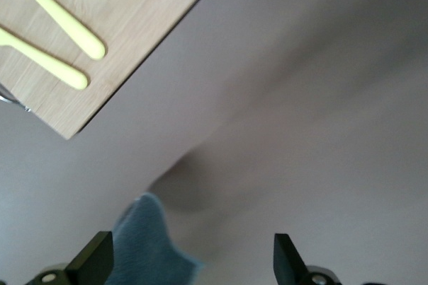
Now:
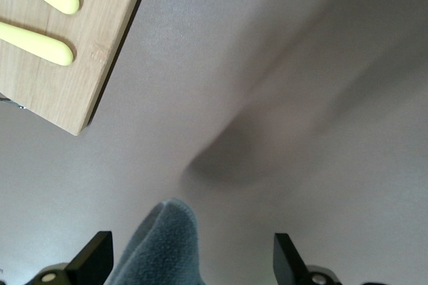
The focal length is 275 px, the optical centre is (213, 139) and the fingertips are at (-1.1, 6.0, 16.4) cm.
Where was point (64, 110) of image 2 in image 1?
[64, 119]
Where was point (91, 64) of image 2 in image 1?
[98, 92]
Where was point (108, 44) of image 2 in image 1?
[116, 82]
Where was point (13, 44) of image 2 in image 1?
[42, 66]
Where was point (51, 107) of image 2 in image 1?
[54, 115]
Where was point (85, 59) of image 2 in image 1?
[95, 88]
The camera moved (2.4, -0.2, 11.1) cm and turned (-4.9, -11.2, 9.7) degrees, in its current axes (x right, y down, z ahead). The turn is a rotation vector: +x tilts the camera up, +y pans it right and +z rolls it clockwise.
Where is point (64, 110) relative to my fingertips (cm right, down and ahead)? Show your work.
Match in image 1: (64, 119)
Lens distortion: small
Corrected for the turn = (64, 119) rotated by (4.9, 11.2, -9.7) degrees = (124, 117)
Disparity in x = 124 − 64 = 60 px
Pixels from centre = 124 − 213 = -89 px
Depth = (focal length × move right − pixels from centre × move ahead) / disparity = (275 × 2.4 − (-89) × 11.1) / 60 = (660 − (-987.9)) / 60 = 1647.9 / 60 = 27.5 cm
Right of the camera ≈ -15.1 cm
Down from the camera ≈ -2.9 cm
Offset = (right, down, depth) − fingertips = (-15.1, -2.9, 27.5) − (-1.1, 6.0, 16.4) = (-14.0, -8.9, 11.1) cm
Between the fingers? no
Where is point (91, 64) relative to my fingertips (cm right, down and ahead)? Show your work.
Match in image 1: (98, 92)
Lens distortion: small
Corrected for the turn = (98, 92) rotated by (4.9, 11.2, -9.7) degrees = (148, 86)
Disparity in x = 148 − 91 = 57 px
Pixels from centre = 148 − 213 = -65 px
Depth = (focal length × move right − pixels from centre × move ahead) / disparity = (275 × 2.4 − (-65) × 11.1) / 57 = (660 − (-721.5)) / 57 = 1381.5 / 57 = 24.2 cm
Right of the camera ≈ -10.9 cm
Down from the camera ≈ -6.6 cm
Offset = (right, down, depth) − fingertips = (-10.9, -6.6, 24.2) − (-1.1, 6.0, 16.4) = (-9.8, -12.6, 7.8) cm
Between the fingers? no
